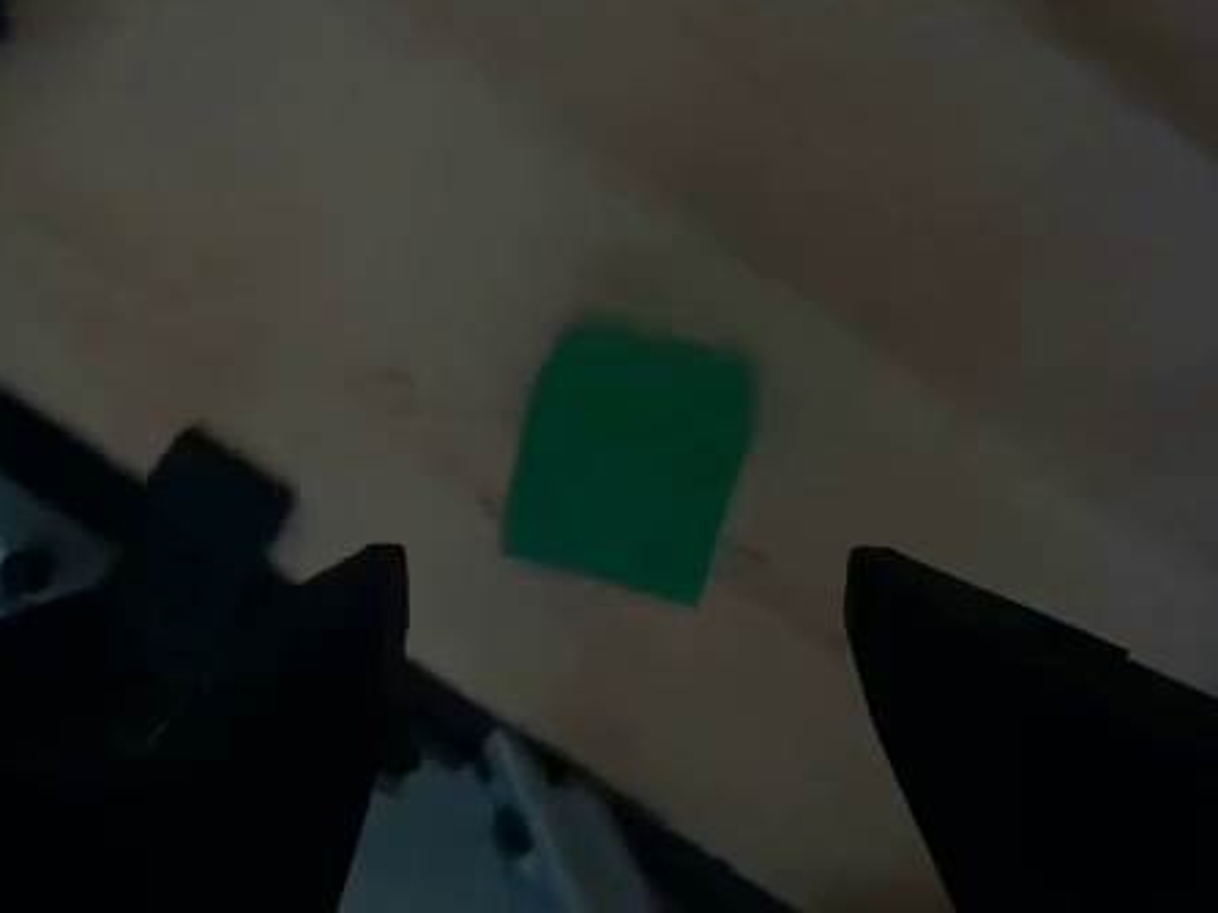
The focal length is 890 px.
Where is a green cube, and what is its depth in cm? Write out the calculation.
Location: (640, 408)
Endpoints: (526, 427), (734, 484)
Apparent size = sqrt((734 - 526)^2 + (484 - 427)^2) = 216 px
Real size: about 2.8 cm
Depth = focal length * real size / apparent size = 890 * 2.8 / 216 = 11.5 cm
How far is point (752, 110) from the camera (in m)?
0.124
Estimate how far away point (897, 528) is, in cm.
14.4
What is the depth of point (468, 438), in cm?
15.7
